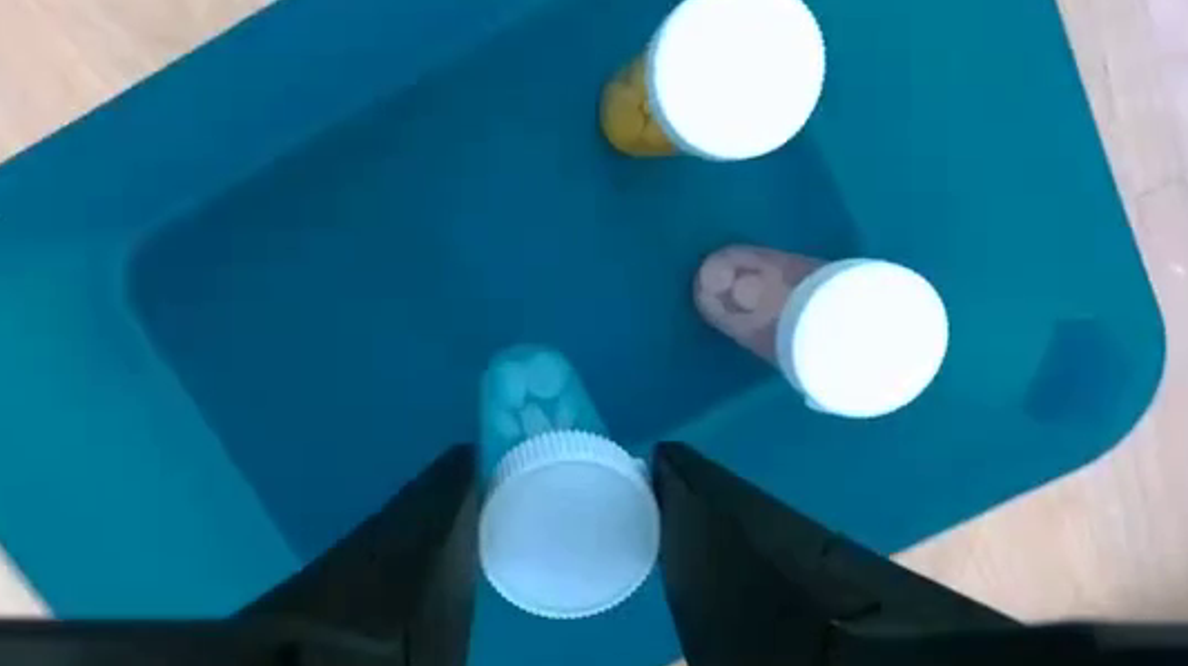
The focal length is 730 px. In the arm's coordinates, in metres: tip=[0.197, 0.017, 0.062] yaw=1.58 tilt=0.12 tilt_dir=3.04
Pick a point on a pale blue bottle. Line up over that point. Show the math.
Pale blue bottle: at (553, 488)
Going straight down, the gripper lands at: (561, 469)
Error right in the image ≈ -0.002 m
Error up in the image ≈ 0.001 m
Image right, in the arm's axes = (cos(yaw), sin(yaw)) = (cos(1.58), sin(1.58)) = (-0.009, 1.000)
Image up, in the arm's axes = (-sin(yaw), cos(yaw)) = (-1.000, -0.009)
Move = error right * image right + error up * image up = -0.002 * (-0.009, 1.000) + 0.001 * (-1.000, -0.009) = (-0.001, -0.002) m
New position = tip + move = (0.197, 0.017) + (-0.001, -0.002) = (0.196, 0.015) m
Length of the move = sqrt((-0.001)^2 + (-0.002)^2) = 0.002 m
Lined up before the move (within 0.02 m)? 0.002 < 0.02, so yes
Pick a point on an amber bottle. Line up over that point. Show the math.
Amber bottle: at (712, 76)
Going straight down, the gripper lands at: (561, 469)
Error right in the image ≈ 0.023 m
Error up in the image ≈ 0.057 m
Image right, in the arm's axes = (cos(yaw), sin(yaw)) = (cos(1.58), sin(1.58)) = (-0.009, 1.000)
Image up, in the arm's axes = (-sin(yaw), cos(yaw)) = (-1.000, -0.009)
Move = error right * image right + error up * image up = 0.023 * (-0.009, 1.000) + 0.057 * (-1.000, -0.009) = (-0.057, 0.022) m
New position = tip + move = (0.197, 0.017) + (-0.057, 0.022) = (0.140, 0.039) m
Length of the move = sqrt((-0.057)^2 + 0.022^2) = 0.061 m
Lined up before the move (within 0.02 m)? 0.061 >= 0.02, so no
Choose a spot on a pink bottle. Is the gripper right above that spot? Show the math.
Pink bottle: at (823, 326)
Going straight down, the gripper lands at: (561, 469)
Error right in the image ≈ 0.043 m
Error up in the image ≈ 0.020 m
Image right, in the arm's axes = (cos(yaw), sin(yaw)) = (cos(1.58), sin(1.58)) = (-0.009, 1.000)
Image up, in the arm's axes = (-sin(yaw), cos(yaw)) = (-1.000, -0.009)
Move = error right * image right + error up * image up = 0.043 * (-0.009, 1.000) + 0.020 * (-1.000, -0.009) = (-0.020, 0.043) m
New position = tip + move = (0.197, 0.017) + (-0.020, 0.043) = (0.177, 0.060) m
Length of the move = sqrt((-0.020)^2 + 0.043^2) = 0.047 m
Lined up (within 0.02 m)? 0.047 >= 0.02, so no
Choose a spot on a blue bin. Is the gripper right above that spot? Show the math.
Blue bin: at (45, 366)
Going straight down, the gripper lands at: (561, 469)
Error right in the image ≈ -0.098 m
Error up in the image ≈ 0.007 m
Image right, in the arm's axes = (cos(yaw), sin(yaw)) = (cos(1.58), sin(1.58)) = (-0.009, 1.000)
Image up, in the arm's axes = (-sin(yaw), cos(yaw)) = (-1.000, -0.009)
Move = error right * image right + error up * image up = -0.098 * (-0.009, 1.000) + 0.007 * (-1.000, -0.009) = (-0.006, -0.098) m
New position = tip + move = (0.197, 0.017) + (-0.006, -0.098) = (0.191, -0.081) m
Length of the move = sqrt((-0.006)^2 + (-0.098)^2) = 0.098 m
Lined up (within 0.02 m)? 0.098 >= 0.02, so no
